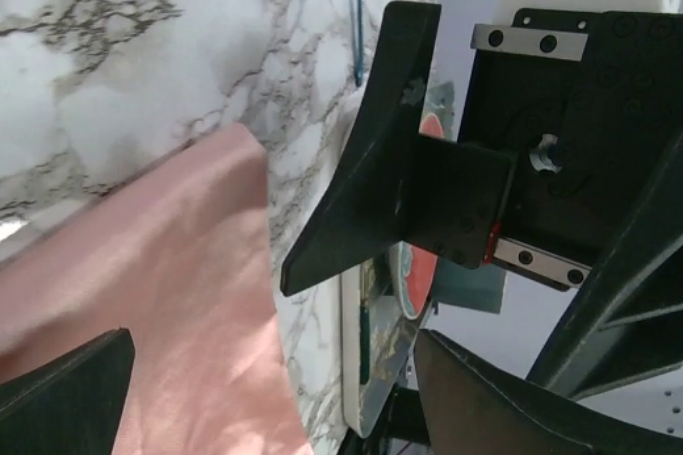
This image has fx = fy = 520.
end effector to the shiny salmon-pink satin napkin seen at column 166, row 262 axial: 59 mm
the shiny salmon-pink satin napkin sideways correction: left 45 mm
